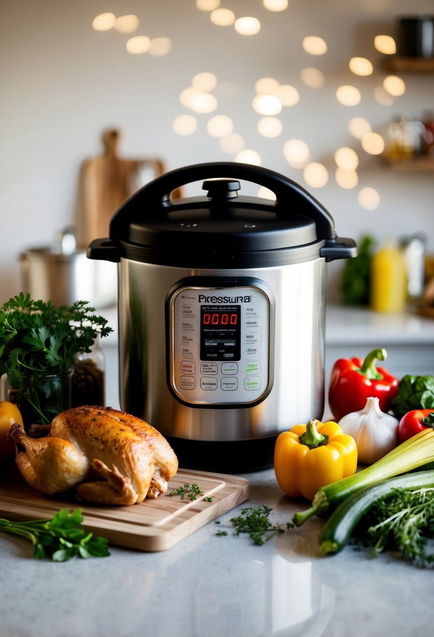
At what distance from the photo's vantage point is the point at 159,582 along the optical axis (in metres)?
0.80

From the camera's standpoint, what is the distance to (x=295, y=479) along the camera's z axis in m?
0.99

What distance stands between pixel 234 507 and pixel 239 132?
2240 millimetres

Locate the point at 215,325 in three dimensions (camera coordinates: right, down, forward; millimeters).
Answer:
(-2, 9, 1027)

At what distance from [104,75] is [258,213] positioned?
2.02 metres

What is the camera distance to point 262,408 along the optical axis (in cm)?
107

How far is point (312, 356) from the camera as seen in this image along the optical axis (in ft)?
3.65

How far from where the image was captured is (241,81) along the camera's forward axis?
2924 millimetres

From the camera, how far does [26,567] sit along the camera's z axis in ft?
2.70

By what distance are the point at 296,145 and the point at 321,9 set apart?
1.79 ft

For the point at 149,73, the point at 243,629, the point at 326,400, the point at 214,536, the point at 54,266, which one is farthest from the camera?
the point at 149,73

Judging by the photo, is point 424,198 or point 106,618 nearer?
point 106,618

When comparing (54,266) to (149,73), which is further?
(149,73)

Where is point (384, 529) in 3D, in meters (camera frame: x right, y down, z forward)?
(0.20, 0.25, 0.85)

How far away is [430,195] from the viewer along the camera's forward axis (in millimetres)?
3119

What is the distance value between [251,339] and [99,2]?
224cm

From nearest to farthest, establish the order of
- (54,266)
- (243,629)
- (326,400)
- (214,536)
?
(243,629) → (214,536) → (326,400) → (54,266)

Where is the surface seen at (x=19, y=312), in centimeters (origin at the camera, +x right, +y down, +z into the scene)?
(-31, -1, 110)

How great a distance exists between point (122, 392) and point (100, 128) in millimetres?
2008

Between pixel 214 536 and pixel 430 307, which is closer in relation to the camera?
pixel 214 536

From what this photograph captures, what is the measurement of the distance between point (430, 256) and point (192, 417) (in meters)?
2.36

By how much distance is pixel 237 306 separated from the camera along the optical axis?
1025 mm

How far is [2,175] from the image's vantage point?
115 inches
